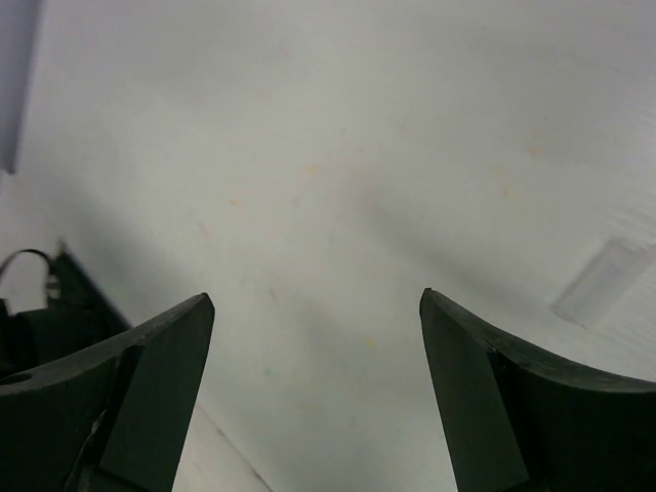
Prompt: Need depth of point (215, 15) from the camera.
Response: ~293 mm

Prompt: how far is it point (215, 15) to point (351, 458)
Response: ~317 mm

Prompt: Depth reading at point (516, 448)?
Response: ~74 mm

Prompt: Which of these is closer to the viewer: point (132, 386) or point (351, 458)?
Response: point (132, 386)

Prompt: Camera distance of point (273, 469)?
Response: ~286 mm

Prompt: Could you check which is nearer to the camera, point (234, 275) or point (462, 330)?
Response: point (462, 330)

